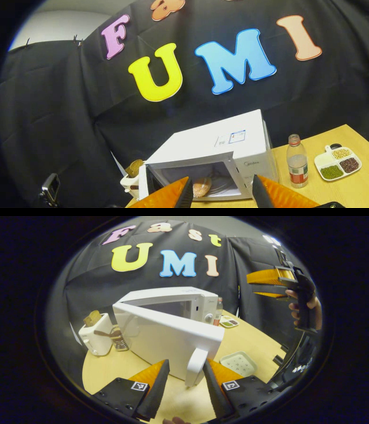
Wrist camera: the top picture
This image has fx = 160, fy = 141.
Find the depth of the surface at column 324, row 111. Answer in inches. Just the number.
21.1
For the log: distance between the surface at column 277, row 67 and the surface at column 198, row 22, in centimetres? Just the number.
46.5
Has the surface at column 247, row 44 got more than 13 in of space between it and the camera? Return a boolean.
true
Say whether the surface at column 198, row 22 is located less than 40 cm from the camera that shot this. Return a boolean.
false
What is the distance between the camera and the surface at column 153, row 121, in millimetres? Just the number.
908
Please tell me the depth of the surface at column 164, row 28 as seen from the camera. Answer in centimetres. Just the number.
76.5
